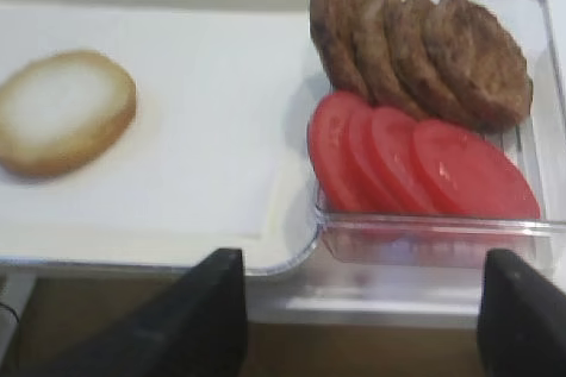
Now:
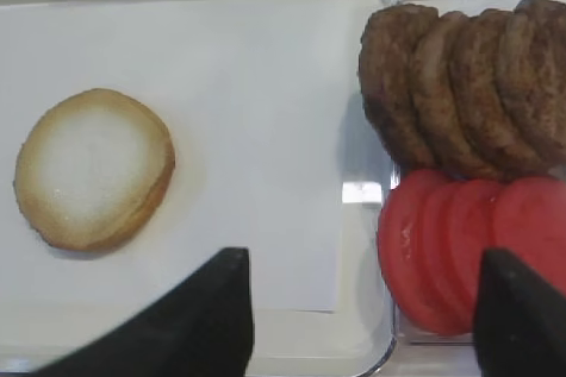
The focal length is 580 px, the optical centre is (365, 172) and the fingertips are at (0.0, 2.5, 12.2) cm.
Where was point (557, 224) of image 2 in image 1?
[474, 160]
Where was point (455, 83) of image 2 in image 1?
[389, 29]
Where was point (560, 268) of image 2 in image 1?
[473, 182]
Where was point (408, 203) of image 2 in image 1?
[339, 108]
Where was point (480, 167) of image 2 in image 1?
[407, 100]
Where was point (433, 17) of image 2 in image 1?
out of view
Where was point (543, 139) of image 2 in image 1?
[460, 80]
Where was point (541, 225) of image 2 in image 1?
[460, 156]
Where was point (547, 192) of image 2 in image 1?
[467, 139]
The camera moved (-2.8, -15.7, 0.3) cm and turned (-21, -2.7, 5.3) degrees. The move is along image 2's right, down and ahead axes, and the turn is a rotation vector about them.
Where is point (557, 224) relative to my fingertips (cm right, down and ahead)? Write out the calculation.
Match in image 1: (474, 160)
Lens distortion: small
Corrected for the turn = (474, 160) rotated by (21, 2.7, -5.3) degrees = (501, -78)
Disparity in y = -78 - 224 = -302 px
Pixels from centre = -78 - 172 = -250 px
Depth = (focal length * move down - pixels from centre * move ahead) / disparity = (580 * (-15.7) - (-250) * 0.3) / (-302) = (-9106 - (-75)) / (-302) = -9031 / (-302) = 29.9 cm
Right of the camera = (x - centre x) * depth / focal length = (557 - 365) * 29.9 / 580 = 9.9 cm
Down from the camera = (y - centre y) * depth / focal length = (224 - 172) * 29.9 / 580 = 2.7 cm
From the fingertips = (right, down, depth) - fingertips = (9.9, 2.7, 29.9) - (0.0, 2.5, 12.2) = (9.9, 0.2, 17.7) cm
Between the fingers? no
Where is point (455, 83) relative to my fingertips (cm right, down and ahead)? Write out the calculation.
Match in image 1: (389, 29)
Lens distortion: small
Corrected for the turn = (389, 29) rotated by (21, 2.7, -5.3) degrees = (397, -236)
Disparity in y = -236 - 83 = -319 px
Pixels from centre = -236 - 172 = -408 px
Depth = (focal length * move down - pixels from centre * move ahead) / disparity = (580 * (-15.7) - (-408) * 0.3) / (-319) = (-9106 - (-122.4)) / (-319) = -8983.6 / (-319) = 28.2 cm
Right of the camera = (x - centre x) * depth / focal length = (455 - 365) * 28.2 / 580 = 4.4 cm
Down from the camera = (y - centre y) * depth / focal length = (83 - 172) * 28.2 / 580 = -4.3 cm
From the fingertips = (right, down, depth) - fingertips = (4.4, -4.3, 28.2) - (0.0, 2.5, 12.2) = (4.4, -6.8, 16.0) cm
Between the fingers? no
